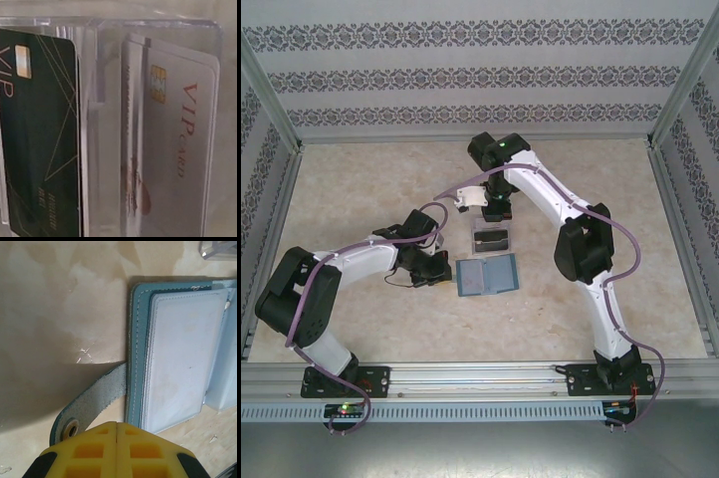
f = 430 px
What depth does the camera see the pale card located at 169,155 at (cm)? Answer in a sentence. It's 13.9 centimetres away.
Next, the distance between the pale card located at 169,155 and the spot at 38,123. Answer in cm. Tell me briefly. approx 4.3 centimetres
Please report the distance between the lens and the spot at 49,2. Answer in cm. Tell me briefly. 16.8 centimetres, roughly.
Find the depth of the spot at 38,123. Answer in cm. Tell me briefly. Depth: 13.5 centimetres.
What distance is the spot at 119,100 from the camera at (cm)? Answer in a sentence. The spot at 119,100 sits about 17.7 centimetres away.
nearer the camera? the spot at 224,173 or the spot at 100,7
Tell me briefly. The spot at 100,7.
